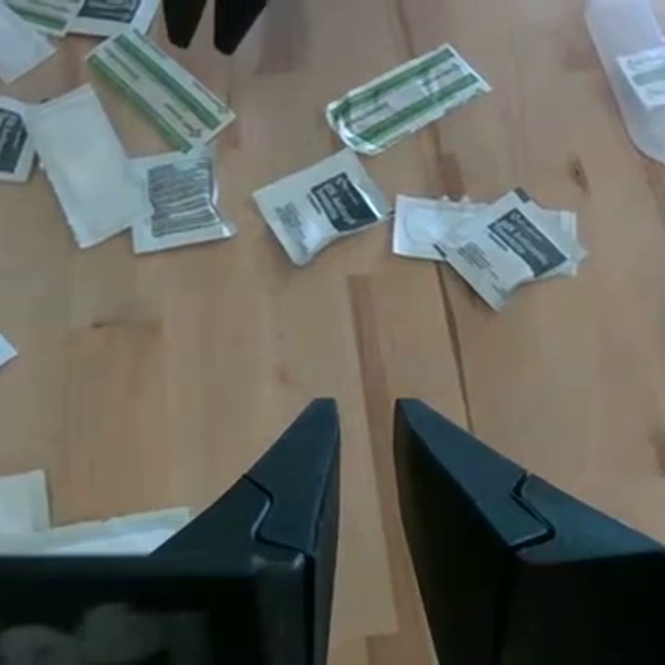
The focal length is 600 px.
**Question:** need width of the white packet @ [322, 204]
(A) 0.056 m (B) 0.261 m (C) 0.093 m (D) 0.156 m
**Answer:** (A) 0.056 m

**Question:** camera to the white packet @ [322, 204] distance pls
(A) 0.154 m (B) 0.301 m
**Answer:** (B) 0.301 m

